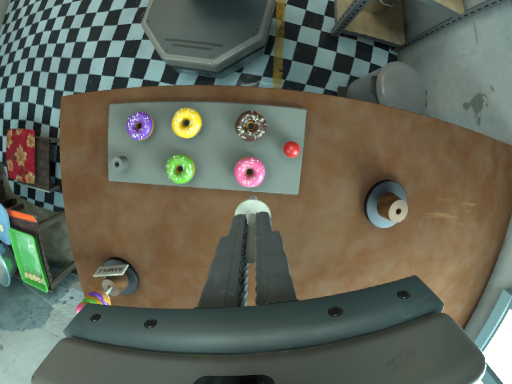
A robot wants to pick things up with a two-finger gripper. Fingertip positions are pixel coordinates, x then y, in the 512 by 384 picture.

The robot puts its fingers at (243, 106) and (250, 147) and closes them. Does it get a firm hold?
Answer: Yes

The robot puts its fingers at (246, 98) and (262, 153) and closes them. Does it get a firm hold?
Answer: Yes

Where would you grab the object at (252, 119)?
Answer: [[231, 135], [271, 117]]

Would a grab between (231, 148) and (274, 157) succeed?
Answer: No

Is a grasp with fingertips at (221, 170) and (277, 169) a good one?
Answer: Yes

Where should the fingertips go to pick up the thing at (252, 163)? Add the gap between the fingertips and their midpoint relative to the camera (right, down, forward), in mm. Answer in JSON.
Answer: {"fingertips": [[228, 167], [271, 174]], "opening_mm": 68, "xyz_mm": [-10, -33, 379]}

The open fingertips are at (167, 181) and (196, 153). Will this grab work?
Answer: Yes

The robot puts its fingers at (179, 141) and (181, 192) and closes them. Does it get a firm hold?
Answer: Yes

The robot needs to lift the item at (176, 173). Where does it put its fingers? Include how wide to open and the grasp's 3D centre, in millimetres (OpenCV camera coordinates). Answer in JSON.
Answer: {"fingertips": [[173, 148], [190, 186]], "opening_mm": 67, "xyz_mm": [-119, -39, 377]}

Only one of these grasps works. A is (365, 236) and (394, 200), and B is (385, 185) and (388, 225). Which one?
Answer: B

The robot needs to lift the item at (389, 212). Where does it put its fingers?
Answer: [[385, 228], [406, 189]]

